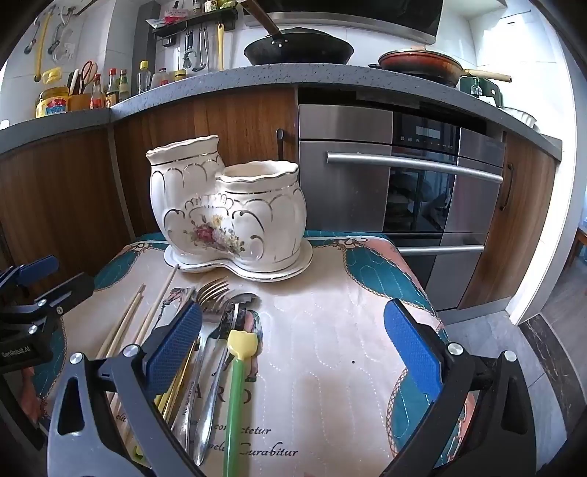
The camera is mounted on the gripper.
The spot at pixel column 400, row 116 sits deeper in the scene than the spot at pixel column 355, row 350, by 23 centimetres.
From the lens, the spot at pixel column 106, row 310 is about 19 centimetres away.
The z-distance from the camera to the spot at pixel column 341, row 155 is 40 centimetres.
Comparing the spot at pixel column 399, row 258 and the spot at pixel column 145, row 204, the more distant object is the spot at pixel column 145, row 204.
Seen from the camera, the spot at pixel column 217, row 208 lies at a depth of 20 centimetres.
